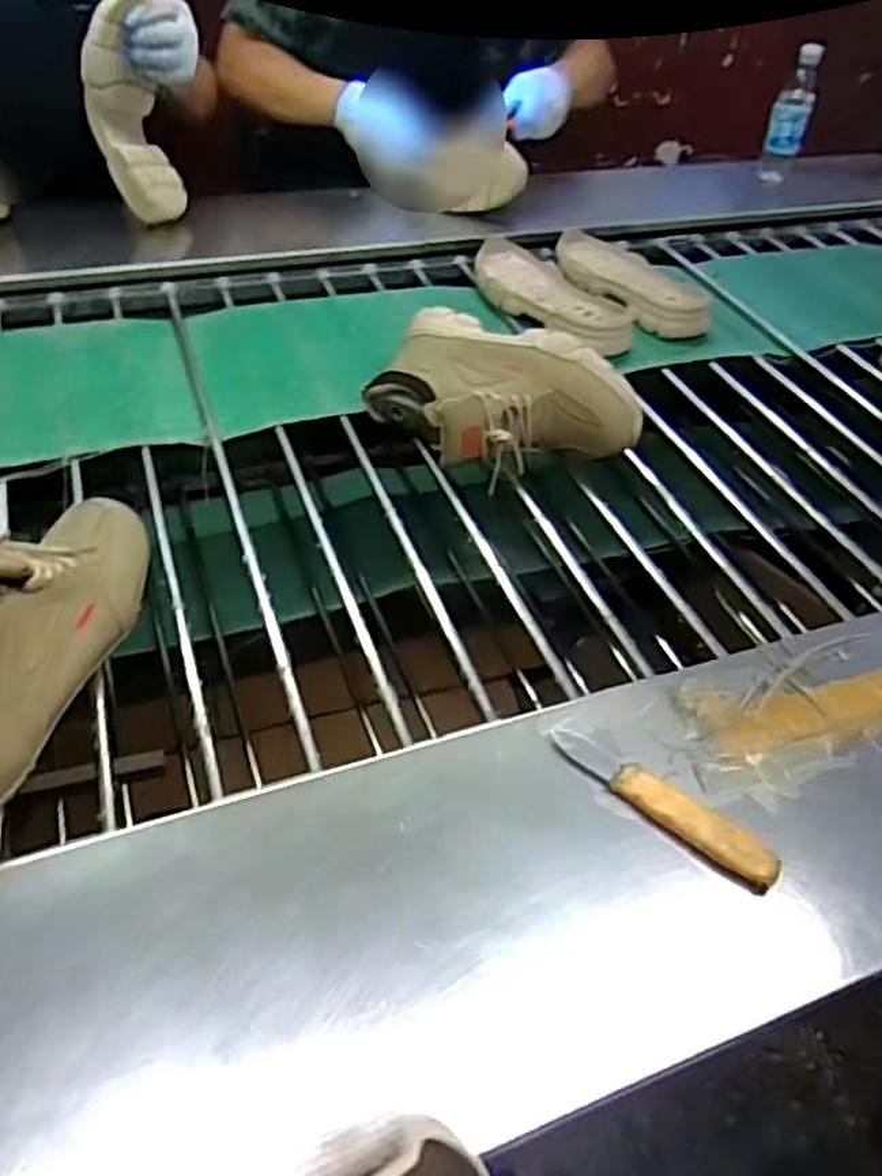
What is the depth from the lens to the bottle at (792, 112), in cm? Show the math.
Opposite edges: (813, 42), (769, 182)
Real span across the view ≈ 24.9 cm
Span in pixels = √((813 − 769)² + (182 − 42)²) = 147 px
Focal length ≈ 830 px
Distance = focal length × real span / span in pixels = 830 × 24.9 / 147 = 140.6 cm
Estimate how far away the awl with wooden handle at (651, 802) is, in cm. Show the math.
Opposite edges: (554, 730), (778, 879)
Real span across the view ≈ 17.4 cm
Span in pixels = √((778 − 554)² + (879 − 730)²) = 269 px
Distance = focal length × real span / span in pixels = 830 × 17.4 / 269 = 53.7 cm
